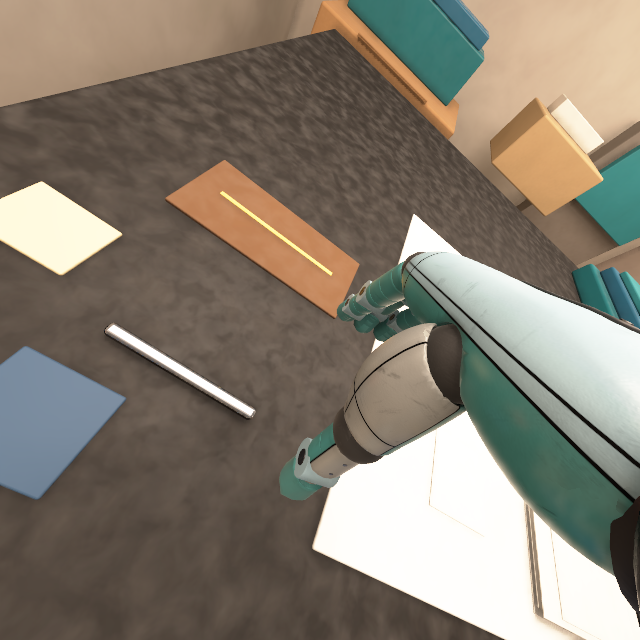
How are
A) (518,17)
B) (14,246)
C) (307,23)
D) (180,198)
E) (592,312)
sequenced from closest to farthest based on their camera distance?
1. (592,312)
2. (14,246)
3. (180,198)
4. (518,17)
5. (307,23)

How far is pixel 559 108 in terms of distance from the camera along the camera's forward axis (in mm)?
1581

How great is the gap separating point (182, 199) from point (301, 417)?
1.403ft

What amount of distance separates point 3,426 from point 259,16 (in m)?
2.56

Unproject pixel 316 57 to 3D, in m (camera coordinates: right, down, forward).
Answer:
(-0.014, -1.029, 1.022)

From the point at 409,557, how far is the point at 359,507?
0.11m

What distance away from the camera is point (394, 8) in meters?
1.33

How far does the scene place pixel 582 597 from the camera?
50.7 cm

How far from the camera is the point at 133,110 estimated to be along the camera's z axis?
49.8cm

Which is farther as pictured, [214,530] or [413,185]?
[413,185]

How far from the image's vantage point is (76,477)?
27.3 centimetres

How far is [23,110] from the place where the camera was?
399mm

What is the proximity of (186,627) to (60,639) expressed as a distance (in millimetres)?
105

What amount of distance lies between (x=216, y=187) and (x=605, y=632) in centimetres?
113.6

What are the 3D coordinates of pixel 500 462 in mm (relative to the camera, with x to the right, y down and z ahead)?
(43, 34, 62)

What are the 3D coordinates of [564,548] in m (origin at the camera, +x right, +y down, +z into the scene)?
(0.504, 0.471, 0.537)

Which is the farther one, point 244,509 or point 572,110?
point 572,110

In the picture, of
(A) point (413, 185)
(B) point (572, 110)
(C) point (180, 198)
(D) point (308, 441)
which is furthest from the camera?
(B) point (572, 110)

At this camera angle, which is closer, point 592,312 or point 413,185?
point 592,312

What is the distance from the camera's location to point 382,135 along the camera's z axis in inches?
40.24

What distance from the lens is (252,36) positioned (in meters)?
1.78

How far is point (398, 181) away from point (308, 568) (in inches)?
41.11

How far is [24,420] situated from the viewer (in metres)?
0.27
